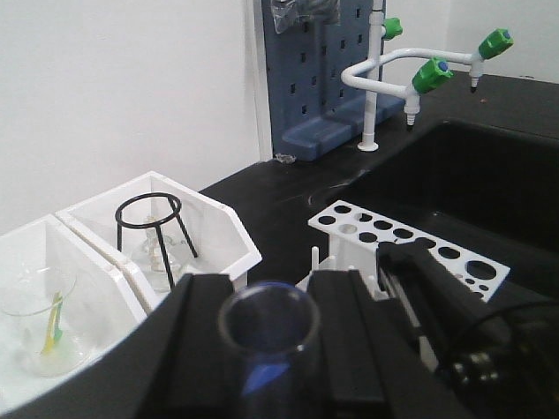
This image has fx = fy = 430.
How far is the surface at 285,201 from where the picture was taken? 803 millimeters.
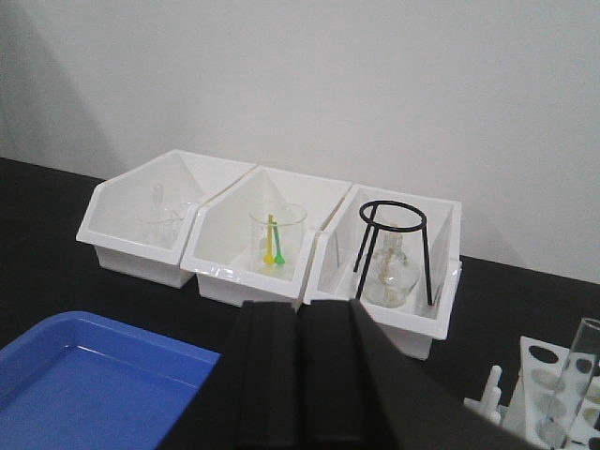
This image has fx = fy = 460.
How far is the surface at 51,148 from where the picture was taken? 968 millimeters.
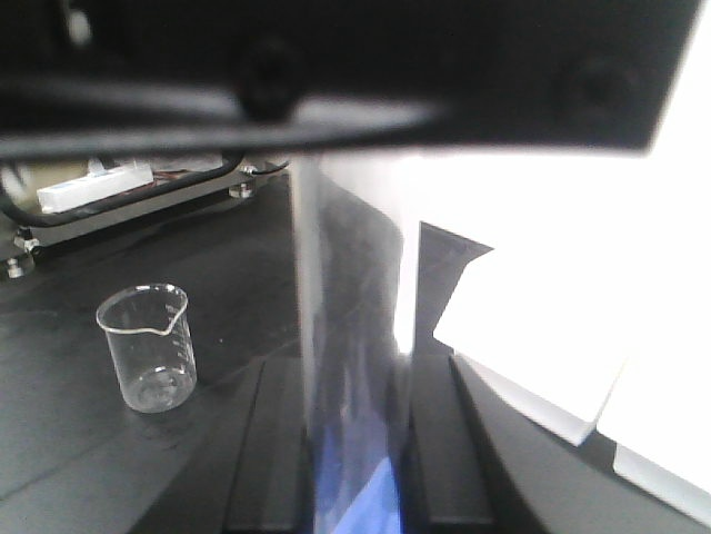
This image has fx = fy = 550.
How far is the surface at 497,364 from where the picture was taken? 498 millimeters.
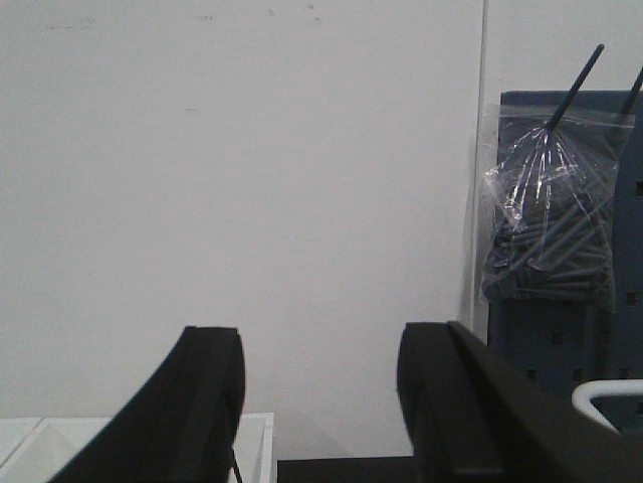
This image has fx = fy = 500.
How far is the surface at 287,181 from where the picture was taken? 715 millimeters.
